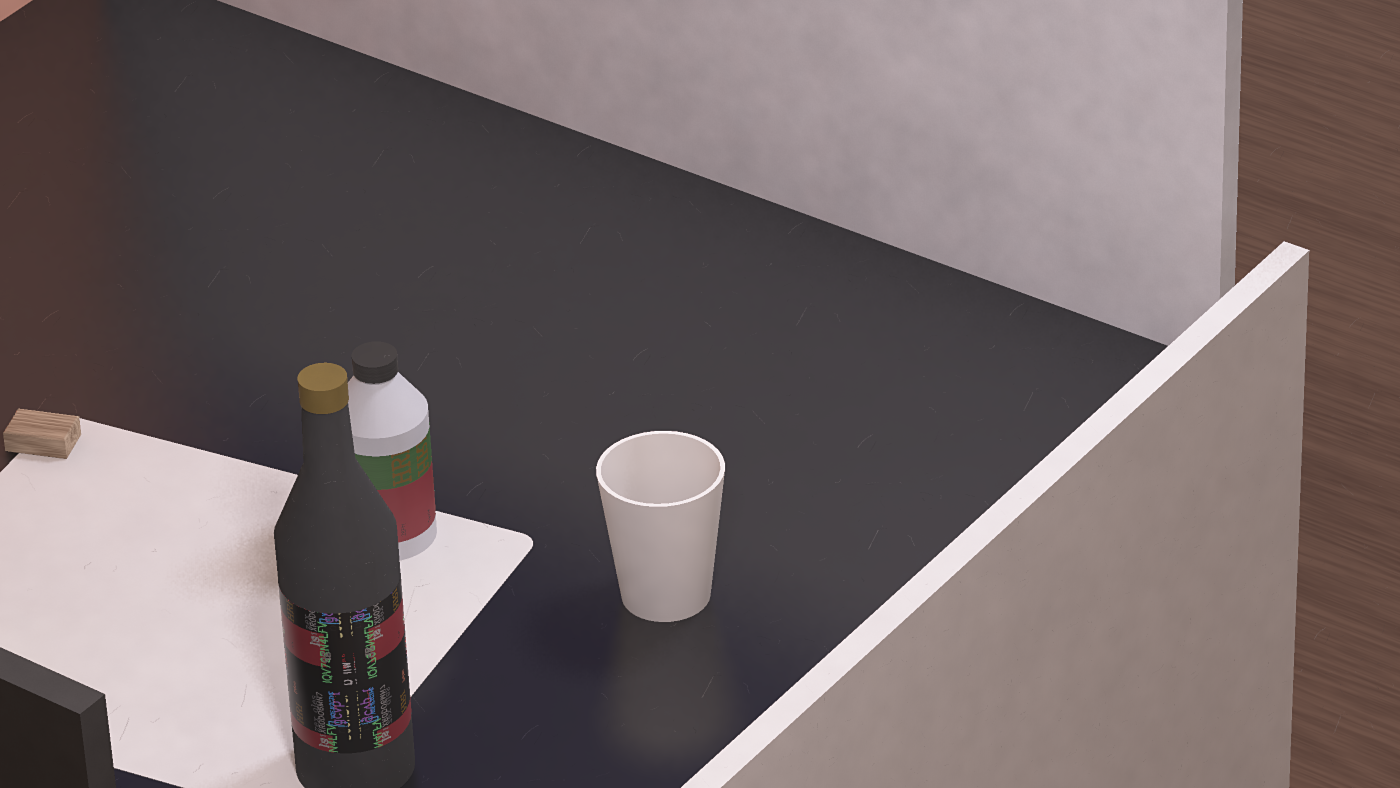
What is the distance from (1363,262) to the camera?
5.621m

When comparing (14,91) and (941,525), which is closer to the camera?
(941,525)

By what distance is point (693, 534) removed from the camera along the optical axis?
363.8cm

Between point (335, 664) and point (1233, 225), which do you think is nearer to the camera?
point (335, 664)

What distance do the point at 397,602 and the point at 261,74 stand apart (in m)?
0.871

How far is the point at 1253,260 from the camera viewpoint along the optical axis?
563.0 cm

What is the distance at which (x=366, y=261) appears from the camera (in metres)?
4.042

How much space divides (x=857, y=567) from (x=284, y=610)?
0.438 m

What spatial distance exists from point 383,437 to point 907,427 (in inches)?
15.25

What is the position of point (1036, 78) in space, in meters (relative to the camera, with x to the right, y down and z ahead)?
(0.232, -0.217, 3.872)

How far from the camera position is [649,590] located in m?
3.665

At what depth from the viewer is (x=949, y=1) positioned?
3.885 meters

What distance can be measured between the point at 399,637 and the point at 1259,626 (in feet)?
2.447

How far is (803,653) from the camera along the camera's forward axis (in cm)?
365.0

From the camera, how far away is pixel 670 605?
367.3 cm

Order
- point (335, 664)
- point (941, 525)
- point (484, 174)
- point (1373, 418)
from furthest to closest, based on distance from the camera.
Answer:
point (1373, 418) > point (484, 174) > point (941, 525) > point (335, 664)

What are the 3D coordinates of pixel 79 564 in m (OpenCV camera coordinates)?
(-0.414, 0.114, 3.753)
